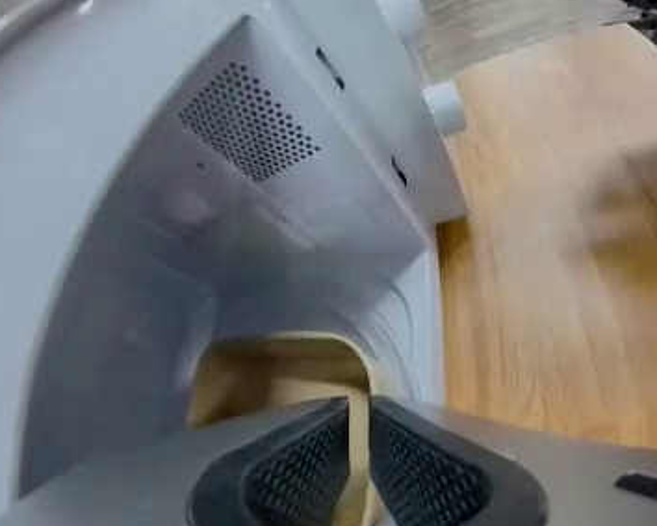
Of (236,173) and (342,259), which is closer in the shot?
(236,173)

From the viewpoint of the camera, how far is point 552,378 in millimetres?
146

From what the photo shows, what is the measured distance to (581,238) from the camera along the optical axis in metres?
0.167

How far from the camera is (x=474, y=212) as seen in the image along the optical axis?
0.236 m

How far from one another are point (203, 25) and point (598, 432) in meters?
0.275

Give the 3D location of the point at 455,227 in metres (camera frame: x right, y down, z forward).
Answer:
(0.116, -0.033, 0.242)

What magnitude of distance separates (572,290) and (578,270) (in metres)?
0.017

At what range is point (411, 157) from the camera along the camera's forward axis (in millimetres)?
177

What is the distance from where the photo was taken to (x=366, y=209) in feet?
0.563

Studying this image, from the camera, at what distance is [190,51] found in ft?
0.222

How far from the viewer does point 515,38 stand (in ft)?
4.226

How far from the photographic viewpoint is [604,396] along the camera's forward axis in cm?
11.9

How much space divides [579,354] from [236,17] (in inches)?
9.99

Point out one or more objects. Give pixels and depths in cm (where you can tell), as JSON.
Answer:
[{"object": "tan food container", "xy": [270, 383]}, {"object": "vent grille", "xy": [251, 123], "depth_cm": 12.6}]

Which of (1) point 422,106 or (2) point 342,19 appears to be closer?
(2) point 342,19

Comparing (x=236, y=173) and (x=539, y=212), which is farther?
(x=539, y=212)

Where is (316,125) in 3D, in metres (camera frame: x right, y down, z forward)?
(-0.006, -0.064, 0.124)

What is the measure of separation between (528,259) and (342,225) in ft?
0.486
